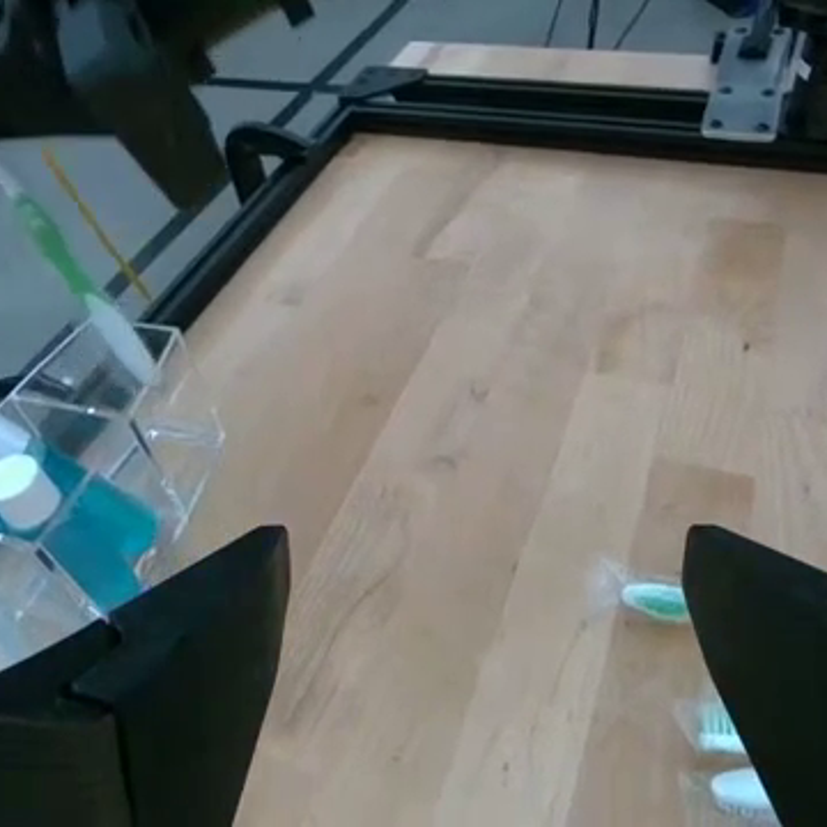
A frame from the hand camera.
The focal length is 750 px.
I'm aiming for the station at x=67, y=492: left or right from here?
left

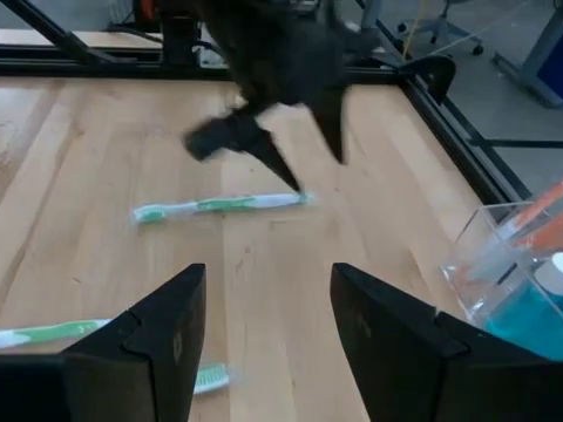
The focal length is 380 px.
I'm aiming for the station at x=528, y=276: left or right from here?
right

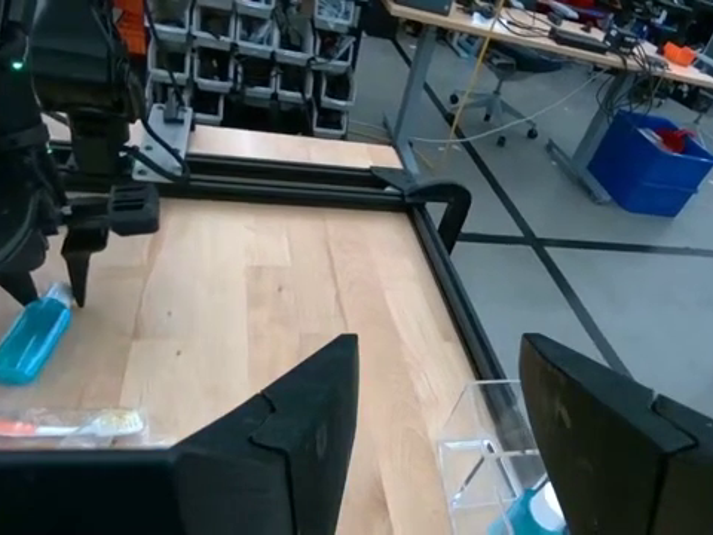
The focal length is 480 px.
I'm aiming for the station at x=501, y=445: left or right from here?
right

